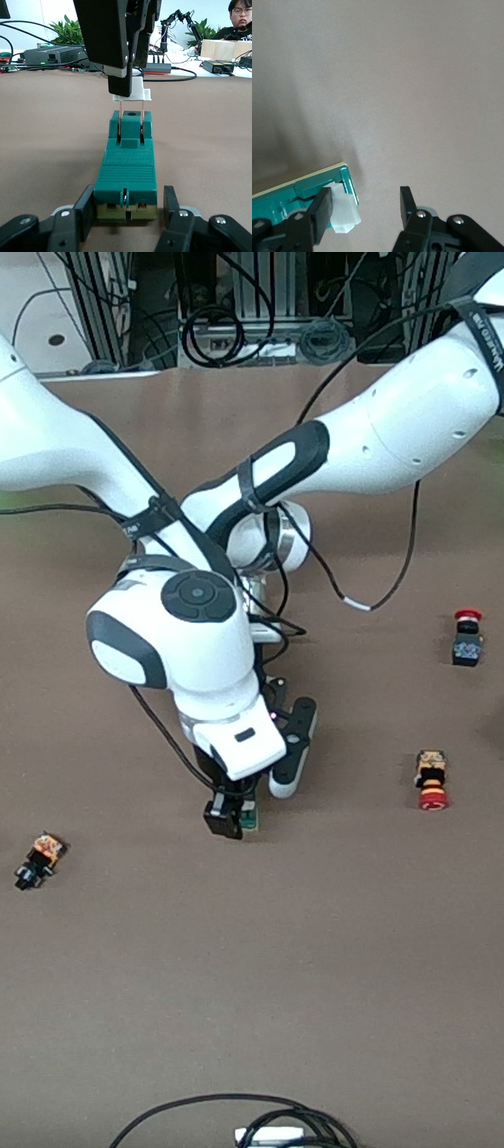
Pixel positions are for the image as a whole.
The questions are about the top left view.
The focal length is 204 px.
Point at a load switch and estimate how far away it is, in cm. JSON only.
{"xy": [127, 168], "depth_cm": 15.5}
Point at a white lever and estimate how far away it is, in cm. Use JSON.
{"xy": [139, 93], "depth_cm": 19.7}
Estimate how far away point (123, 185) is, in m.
0.140
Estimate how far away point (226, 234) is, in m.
0.096
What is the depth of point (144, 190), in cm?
13.6
